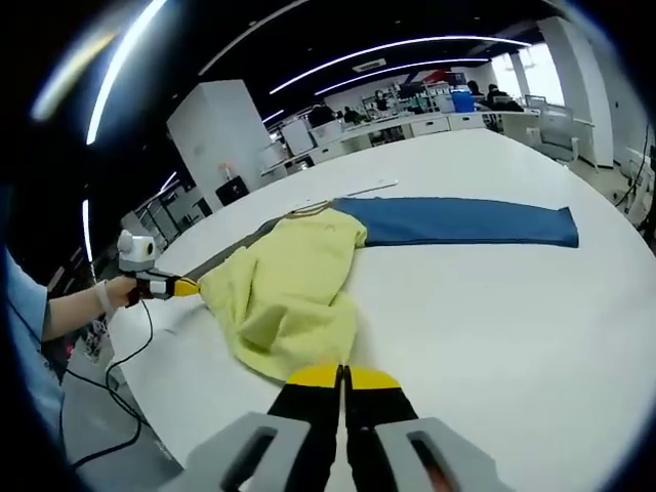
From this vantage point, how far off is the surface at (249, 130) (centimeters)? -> Depth: 264.2 cm.
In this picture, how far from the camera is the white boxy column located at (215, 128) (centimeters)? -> 217.7 cm, roughly.
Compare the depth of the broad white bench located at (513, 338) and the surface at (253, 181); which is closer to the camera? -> The broad white bench located at (513, 338).
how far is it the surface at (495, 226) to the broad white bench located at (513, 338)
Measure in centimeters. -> About 16.6 cm, straight-line.
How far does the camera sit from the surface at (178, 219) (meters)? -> 4.420 m.
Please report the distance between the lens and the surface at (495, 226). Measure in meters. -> Looks like 0.221 m.
